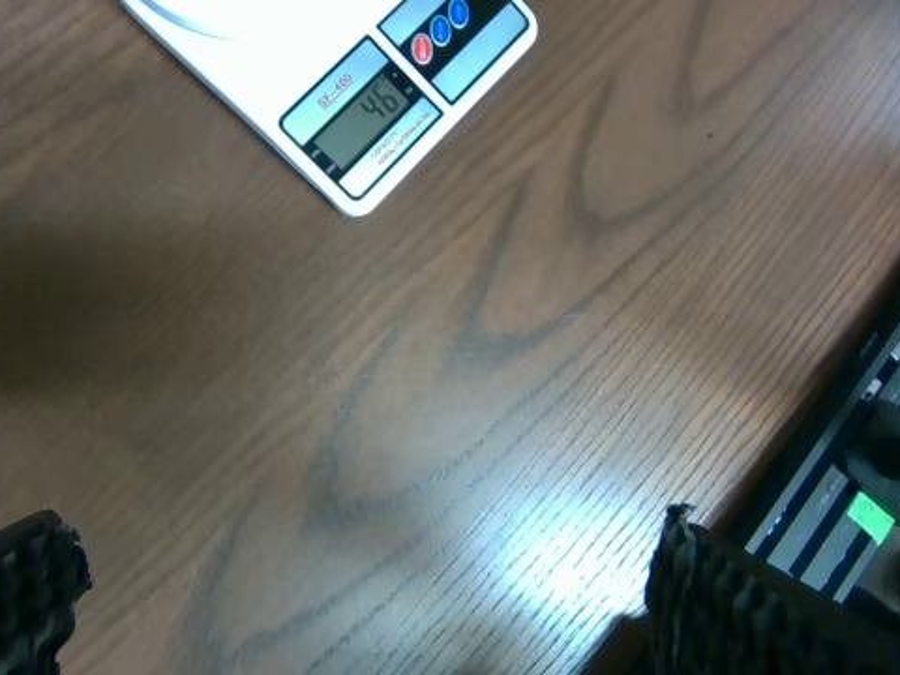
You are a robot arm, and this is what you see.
**Question:** Quick one: gripper-relative move to the white digital kitchen scale near (353, 75), all three components?
Options: left: 0 inches / down: 2 inches / forward: 10 inches | left: 0 inches / up: 2 inches / forward: 10 inches
**Answer:** left: 0 inches / up: 2 inches / forward: 10 inches

**Question:** how far do I still have to push forward to be even with the display near (377, 105)
Options: 10 inches | 19 inches
**Answer:** 10 inches

